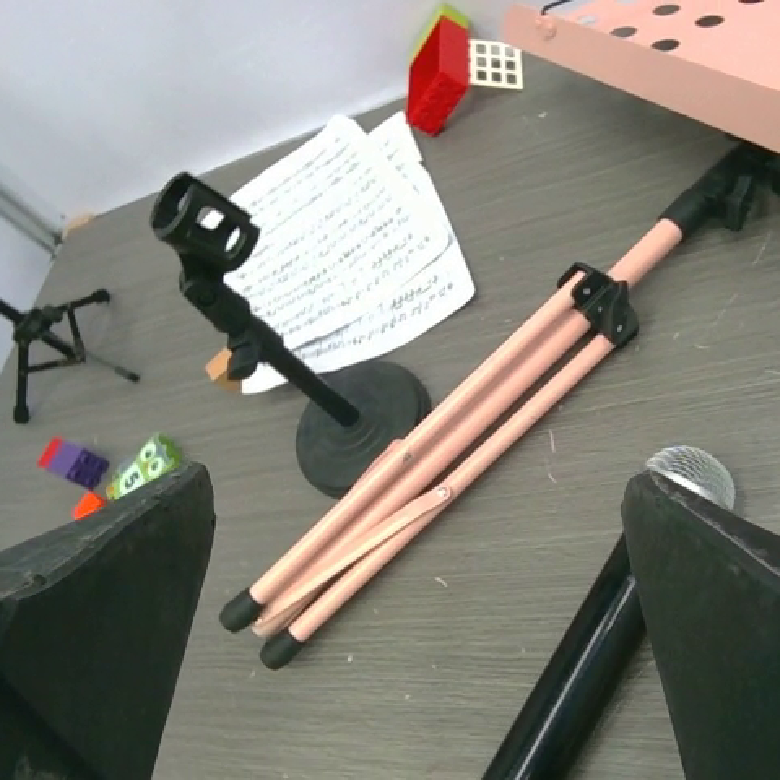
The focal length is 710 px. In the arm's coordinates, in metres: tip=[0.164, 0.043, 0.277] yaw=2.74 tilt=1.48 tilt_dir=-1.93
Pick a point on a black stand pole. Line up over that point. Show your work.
Black stand pole: pixel (369, 405)
Where the gripper would land: (672, 705)
Offset right in the picture ≈ -0.173 m
Offset up in the picture ≈ 0.218 m
Picture right, in the arm's axes = (cos(yaw), sin(yaw)) = (cos(2.74), sin(2.74)) = (-0.920, 0.391)
Picture up, in the arm's axes = (-sin(yaw), cos(yaw)) = (-0.391, -0.920)
Move = offset right × picture right + offset up × picture up = -0.173 × (-0.920, 0.391) + 0.218 × (-0.391, -0.920) = (0.074, -0.268) m
Goal = tip + move = (0.164, 0.043) + (0.074, -0.268) = (0.238, -0.225) m
Length of the move = √(0.074² + (-0.268)²) = 0.278 m
Lined up to begin with (within 0.02 m)? 0.278 ≥ 0.02, so no
